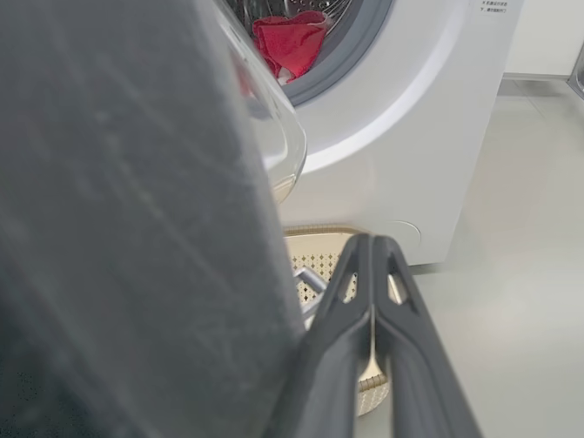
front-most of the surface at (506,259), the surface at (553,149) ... The surface at (506,259).
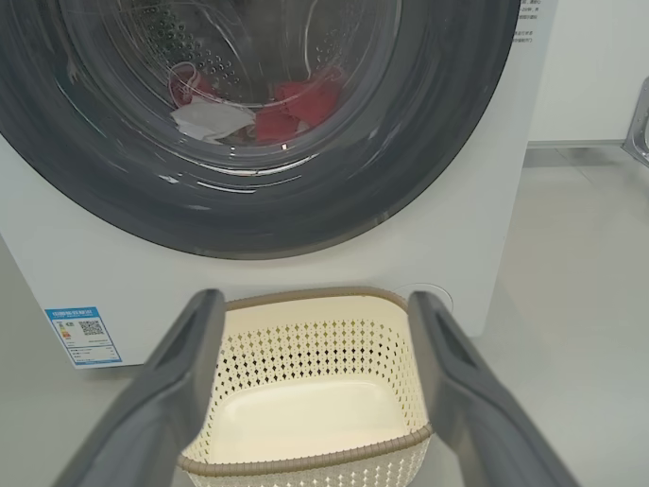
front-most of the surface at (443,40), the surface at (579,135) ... The surface at (443,40).
